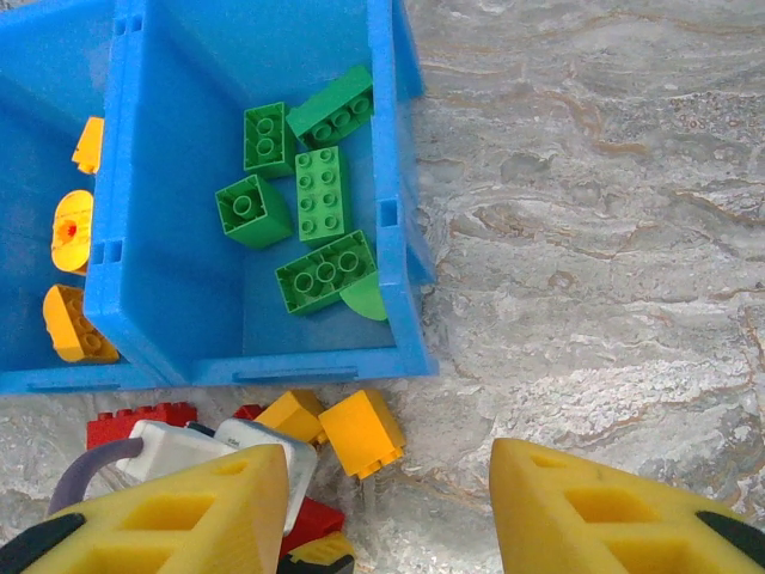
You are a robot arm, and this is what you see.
After rotating the image a quarter turn to the left, would the tall green brick at [323, 168] sit below or above the small red plastic brick at [110, 427]? Above.
If a flashlight at the tall green brick at [323, 168] were aimed straight at the small red plastic brick at [110, 427], which way across the photo would its beam point, right or left? Left.
